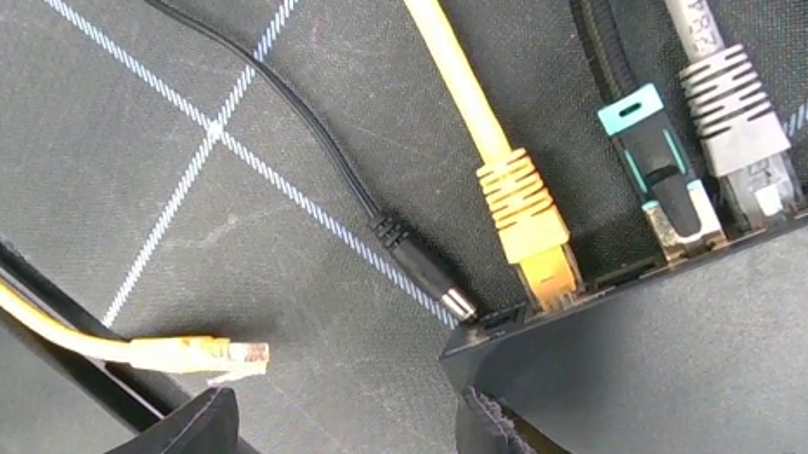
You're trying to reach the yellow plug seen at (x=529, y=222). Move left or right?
right

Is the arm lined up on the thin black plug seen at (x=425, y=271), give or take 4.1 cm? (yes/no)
yes

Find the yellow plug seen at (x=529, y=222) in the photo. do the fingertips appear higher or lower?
lower

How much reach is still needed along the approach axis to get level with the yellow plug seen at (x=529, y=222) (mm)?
roughly 27 mm

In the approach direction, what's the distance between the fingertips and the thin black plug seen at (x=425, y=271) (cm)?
roughly 3.6 cm

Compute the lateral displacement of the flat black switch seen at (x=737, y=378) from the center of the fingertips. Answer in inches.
3.1 in to the right

